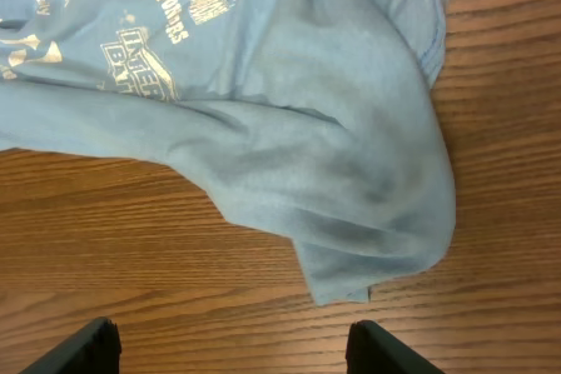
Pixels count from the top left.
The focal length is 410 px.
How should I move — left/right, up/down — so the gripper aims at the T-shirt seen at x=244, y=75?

0.7 cm right and 3.1 cm up in the gripper's frame.

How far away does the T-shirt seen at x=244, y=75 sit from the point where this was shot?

26.1 cm.

